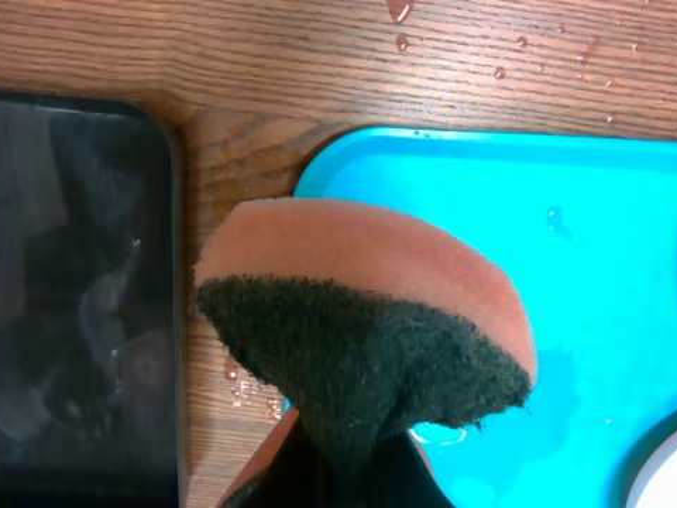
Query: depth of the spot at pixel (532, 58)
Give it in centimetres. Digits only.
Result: 23.3
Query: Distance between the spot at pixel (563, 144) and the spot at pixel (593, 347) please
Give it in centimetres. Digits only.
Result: 13.0
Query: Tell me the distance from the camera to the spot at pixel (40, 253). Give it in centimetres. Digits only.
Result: 26.1
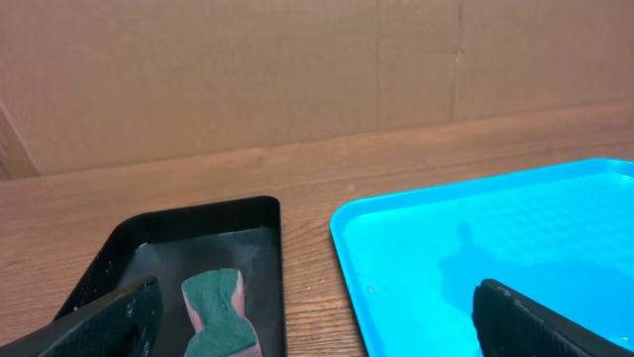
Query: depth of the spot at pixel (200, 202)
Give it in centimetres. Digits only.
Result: 46.6
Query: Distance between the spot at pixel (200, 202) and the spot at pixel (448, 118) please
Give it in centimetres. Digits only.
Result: 48.2
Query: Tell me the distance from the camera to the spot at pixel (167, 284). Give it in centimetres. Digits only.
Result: 32.8
